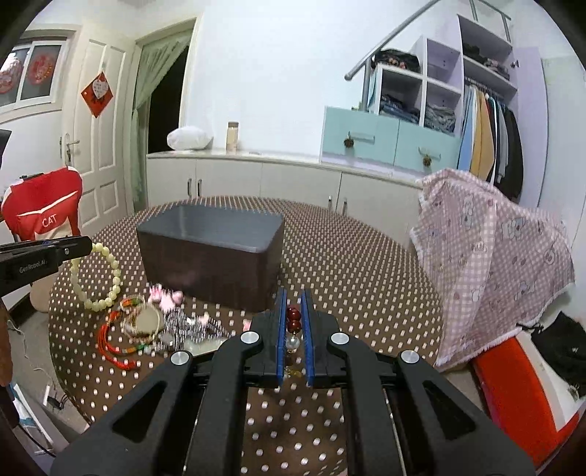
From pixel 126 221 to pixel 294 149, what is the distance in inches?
48.11

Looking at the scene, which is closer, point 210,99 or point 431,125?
point 431,125

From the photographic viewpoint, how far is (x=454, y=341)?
561mm

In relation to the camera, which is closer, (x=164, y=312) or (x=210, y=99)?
(x=164, y=312)

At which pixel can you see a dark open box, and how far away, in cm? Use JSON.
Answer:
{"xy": [212, 249], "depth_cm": 18.1}

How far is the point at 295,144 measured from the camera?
138.0cm

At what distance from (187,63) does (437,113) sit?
5.850ft

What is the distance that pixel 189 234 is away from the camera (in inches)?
7.42

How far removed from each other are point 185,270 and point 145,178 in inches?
100.28

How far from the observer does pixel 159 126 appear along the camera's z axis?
1844mm

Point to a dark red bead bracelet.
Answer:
(293, 318)

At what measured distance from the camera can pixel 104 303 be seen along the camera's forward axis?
16.2cm

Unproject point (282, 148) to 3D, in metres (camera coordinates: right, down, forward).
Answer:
(-0.064, -0.599, 1.403)

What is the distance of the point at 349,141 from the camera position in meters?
0.980

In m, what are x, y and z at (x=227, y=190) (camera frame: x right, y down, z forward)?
(-0.324, -0.245, 1.095)

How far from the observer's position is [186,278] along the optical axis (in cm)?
19.9

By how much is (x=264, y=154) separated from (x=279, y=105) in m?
0.398

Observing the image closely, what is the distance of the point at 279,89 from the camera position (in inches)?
49.12

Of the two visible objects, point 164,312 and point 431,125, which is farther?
point 431,125
